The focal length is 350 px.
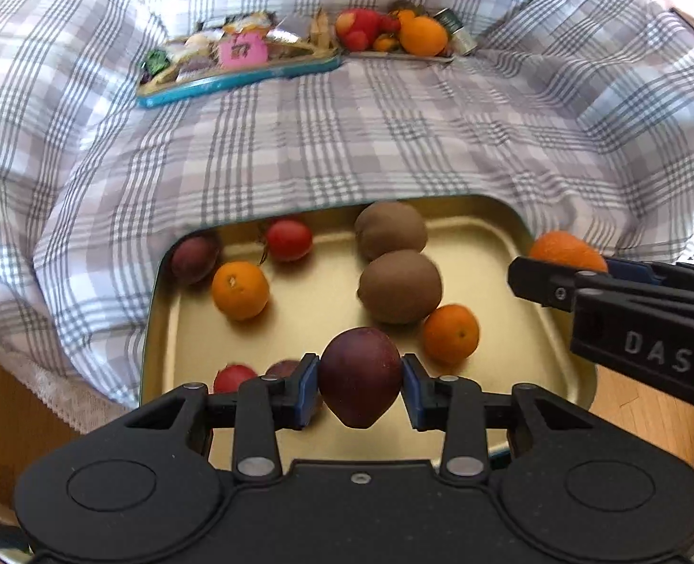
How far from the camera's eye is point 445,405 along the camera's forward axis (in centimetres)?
9.8

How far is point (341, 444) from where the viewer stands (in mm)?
222

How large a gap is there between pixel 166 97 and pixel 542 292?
0.503m

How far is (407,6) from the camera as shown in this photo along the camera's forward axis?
18.94 inches

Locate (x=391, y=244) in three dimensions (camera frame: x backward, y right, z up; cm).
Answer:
(-26.7, 3.3, 2.8)

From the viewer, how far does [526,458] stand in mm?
58

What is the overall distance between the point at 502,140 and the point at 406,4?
0.360m

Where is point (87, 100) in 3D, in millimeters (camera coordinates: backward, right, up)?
(-357, -378, 258)

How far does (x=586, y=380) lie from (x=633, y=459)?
8.37 inches

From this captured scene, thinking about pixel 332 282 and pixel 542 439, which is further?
pixel 332 282

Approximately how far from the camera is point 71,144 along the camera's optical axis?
1.181 feet

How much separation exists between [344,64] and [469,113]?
0.197 m

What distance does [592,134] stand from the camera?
1.267 ft

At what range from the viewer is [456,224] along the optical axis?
0.315m

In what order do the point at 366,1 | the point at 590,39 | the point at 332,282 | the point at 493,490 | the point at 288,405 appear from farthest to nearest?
the point at 366,1, the point at 590,39, the point at 332,282, the point at 288,405, the point at 493,490

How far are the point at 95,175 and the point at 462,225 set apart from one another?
1.352 feet

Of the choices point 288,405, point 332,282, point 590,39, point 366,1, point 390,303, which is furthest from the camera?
point 366,1

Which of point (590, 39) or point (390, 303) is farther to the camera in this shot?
point (590, 39)

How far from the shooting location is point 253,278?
25.4 cm

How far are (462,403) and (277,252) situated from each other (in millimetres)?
223

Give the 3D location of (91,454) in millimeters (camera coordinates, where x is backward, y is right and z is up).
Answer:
(-54, -55, -36)

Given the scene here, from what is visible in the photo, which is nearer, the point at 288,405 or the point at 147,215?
the point at 288,405

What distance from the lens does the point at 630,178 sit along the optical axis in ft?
1.136
